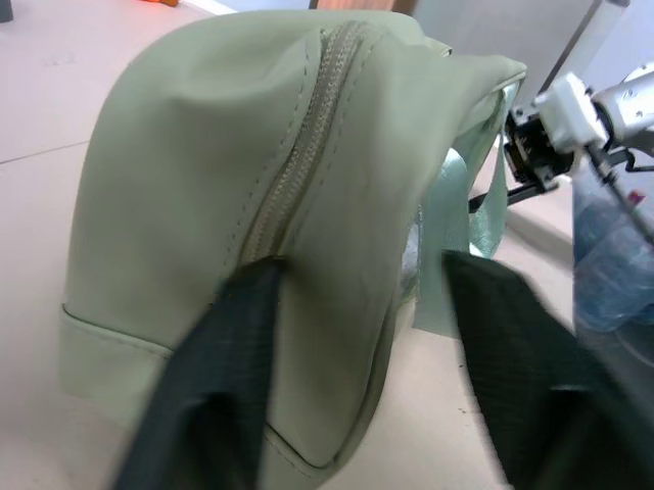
the zipper at (295, 164) ↔ the point at (425, 135) distance = 3 cm
the point at (573, 144)-the point at (356, 417) closer to camera = the point at (356, 417)
est. distance the point at (547, 244) to the point at (414, 405) = 29 cm
shallower of the zipper at (295, 164) and the point at (414, 405) = the zipper at (295, 164)
larger camera distance the point at (547, 244) or the point at (425, 135) = the point at (547, 244)
the point at (481, 413) distance from lens = 8 cm
the point at (254, 97) distance from lens = 9 cm
Euclidean distance the point at (481, 413) to the point at (356, 417) = 3 cm
